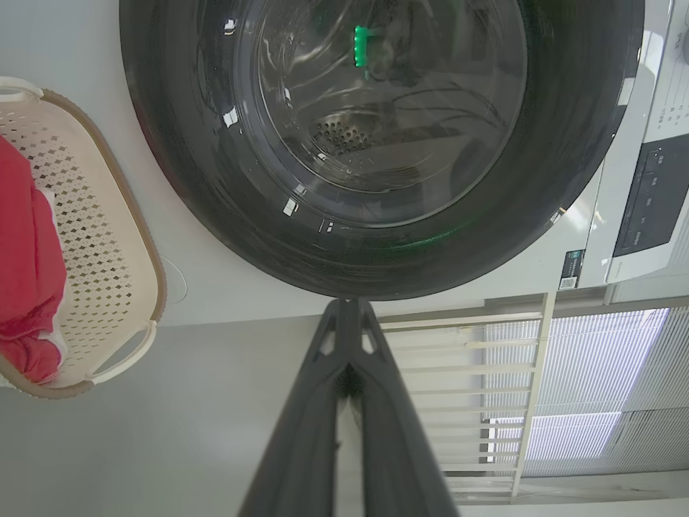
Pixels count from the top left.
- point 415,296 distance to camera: 446 mm
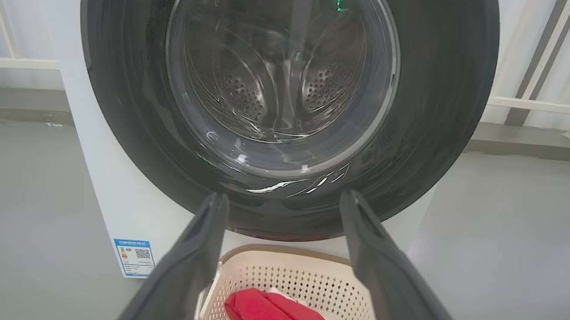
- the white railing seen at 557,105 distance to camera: 1390 mm
